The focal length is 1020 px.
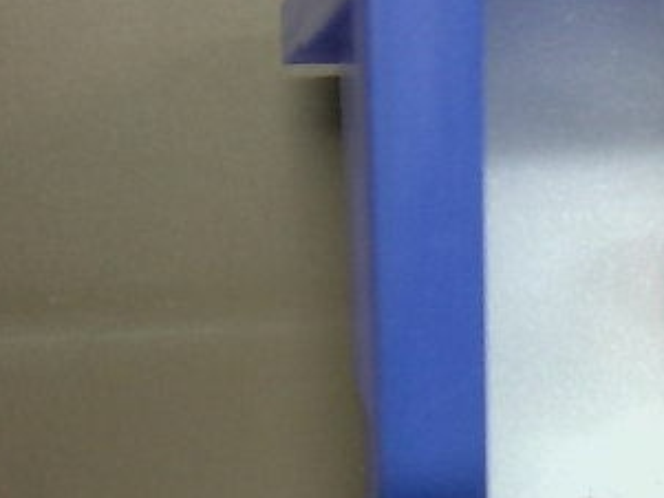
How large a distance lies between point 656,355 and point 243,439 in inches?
4.19

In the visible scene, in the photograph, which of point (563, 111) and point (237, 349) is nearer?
point (563, 111)

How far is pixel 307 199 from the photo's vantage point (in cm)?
25.8

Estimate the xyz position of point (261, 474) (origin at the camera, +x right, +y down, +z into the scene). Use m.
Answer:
(-0.018, 0.059, 0.264)

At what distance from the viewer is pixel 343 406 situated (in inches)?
10.34

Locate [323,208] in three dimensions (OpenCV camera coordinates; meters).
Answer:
(-0.002, -0.010, 0.258)

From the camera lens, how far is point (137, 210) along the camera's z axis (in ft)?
0.84

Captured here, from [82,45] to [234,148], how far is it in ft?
0.14

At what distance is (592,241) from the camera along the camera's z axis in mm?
215

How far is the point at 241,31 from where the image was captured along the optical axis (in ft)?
0.83

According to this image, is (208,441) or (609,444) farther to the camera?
(208,441)

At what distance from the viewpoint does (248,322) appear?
261 mm

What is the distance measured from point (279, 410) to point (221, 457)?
0.02 meters

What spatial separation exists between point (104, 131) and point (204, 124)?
0.02m

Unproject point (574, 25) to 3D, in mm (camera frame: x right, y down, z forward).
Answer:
(50, -46, 210)

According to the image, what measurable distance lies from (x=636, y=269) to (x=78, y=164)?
0.14m

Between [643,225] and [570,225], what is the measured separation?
0.051ft

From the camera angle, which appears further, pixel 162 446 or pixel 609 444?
pixel 162 446

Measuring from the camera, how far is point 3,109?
25.2 centimetres

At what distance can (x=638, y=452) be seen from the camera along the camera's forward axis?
0.22 metres

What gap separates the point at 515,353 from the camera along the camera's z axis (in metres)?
0.22
